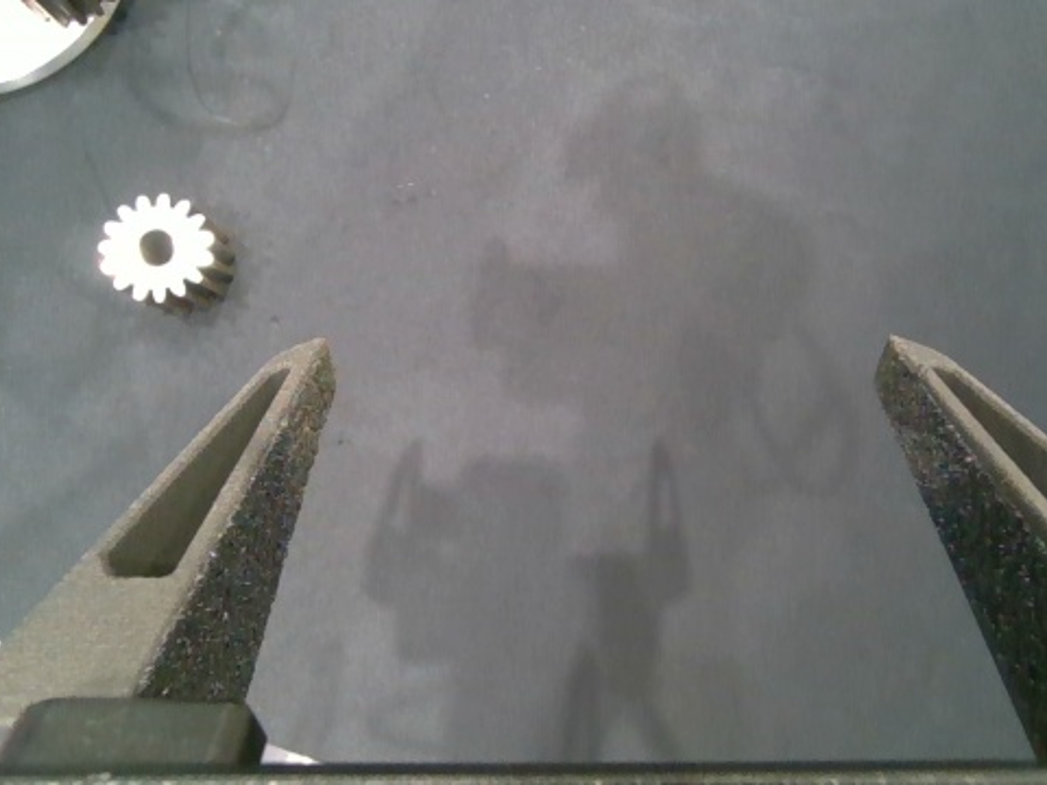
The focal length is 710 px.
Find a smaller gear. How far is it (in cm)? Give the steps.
Pixel: (164, 249)
Edge pixels: (152, 302), (185, 201)
Span in the image = √((185 - 152)² + (302 - 201)²) = 106 px
Physical span ≈ 4.1 cm
Distance from the camera = focal length × physical span / span in the image = 710 × 4.1 / 106 = 27.5 cm
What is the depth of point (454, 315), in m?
0.300
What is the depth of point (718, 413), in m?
0.304
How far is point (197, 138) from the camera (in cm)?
29.8
